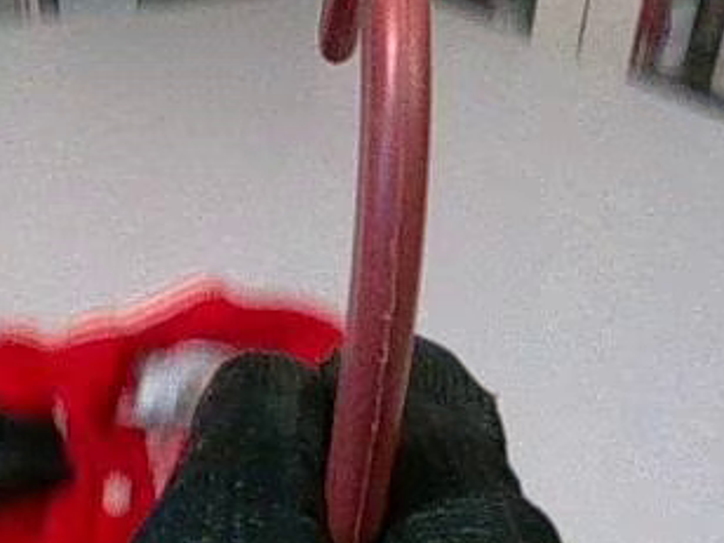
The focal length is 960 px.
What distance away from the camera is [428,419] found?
3.00 inches

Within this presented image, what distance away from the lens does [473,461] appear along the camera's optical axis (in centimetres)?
7.2

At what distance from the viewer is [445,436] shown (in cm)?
7.4

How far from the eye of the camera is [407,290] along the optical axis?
63 millimetres

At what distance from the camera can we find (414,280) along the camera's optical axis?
0.063 meters

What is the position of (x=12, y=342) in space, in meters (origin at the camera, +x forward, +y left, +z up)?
(0.419, 0.161, -0.032)

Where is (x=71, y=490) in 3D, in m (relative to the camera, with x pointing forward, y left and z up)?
(0.349, 0.111, -0.084)

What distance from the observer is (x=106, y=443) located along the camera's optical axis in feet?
1.236

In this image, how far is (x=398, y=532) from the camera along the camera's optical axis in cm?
6.6

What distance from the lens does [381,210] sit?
0.062 metres

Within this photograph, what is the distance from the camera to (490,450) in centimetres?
7.5
